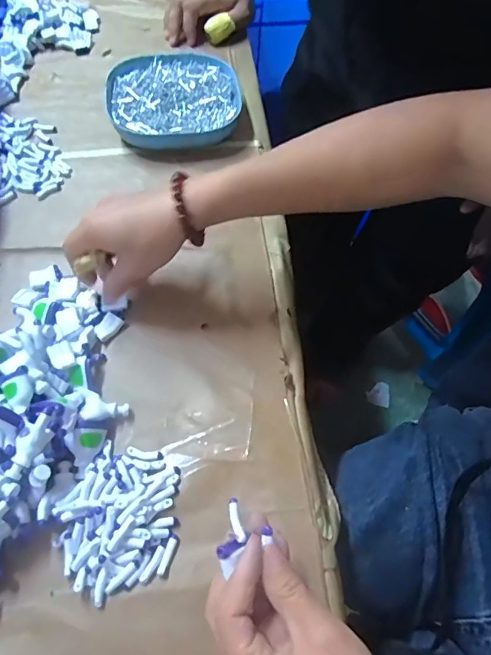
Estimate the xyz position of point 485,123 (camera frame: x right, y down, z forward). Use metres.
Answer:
(0.147, -0.125, 0.274)

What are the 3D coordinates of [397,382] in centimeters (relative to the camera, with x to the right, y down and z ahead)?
(39.1, 14.2, 115.4)

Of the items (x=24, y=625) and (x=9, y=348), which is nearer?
(x=24, y=625)

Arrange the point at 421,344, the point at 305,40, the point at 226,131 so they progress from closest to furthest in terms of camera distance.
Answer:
1. the point at 226,131
2. the point at 305,40
3. the point at 421,344

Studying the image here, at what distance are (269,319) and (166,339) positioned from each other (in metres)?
0.089

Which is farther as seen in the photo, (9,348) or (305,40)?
(305,40)

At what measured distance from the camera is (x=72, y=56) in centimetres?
59.1

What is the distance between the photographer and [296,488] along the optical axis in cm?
31.4

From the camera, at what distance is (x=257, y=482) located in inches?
12.51

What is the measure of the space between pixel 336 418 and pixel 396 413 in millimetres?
154

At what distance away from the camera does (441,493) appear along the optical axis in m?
0.377

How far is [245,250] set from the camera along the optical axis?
0.421 m

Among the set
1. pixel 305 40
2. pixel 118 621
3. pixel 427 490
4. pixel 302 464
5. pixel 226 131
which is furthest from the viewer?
pixel 305 40

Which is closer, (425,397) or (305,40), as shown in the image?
(305,40)

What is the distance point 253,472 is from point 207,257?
7.67 inches

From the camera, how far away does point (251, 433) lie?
33.3 centimetres

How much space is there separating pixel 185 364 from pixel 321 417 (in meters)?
0.838

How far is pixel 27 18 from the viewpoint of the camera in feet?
1.969

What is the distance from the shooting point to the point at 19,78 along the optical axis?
558 millimetres

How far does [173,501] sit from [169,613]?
65 millimetres

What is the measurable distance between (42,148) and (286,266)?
0.303 m

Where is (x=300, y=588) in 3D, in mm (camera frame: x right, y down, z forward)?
(30, 141, 242)

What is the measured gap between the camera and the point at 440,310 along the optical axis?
1.084 metres
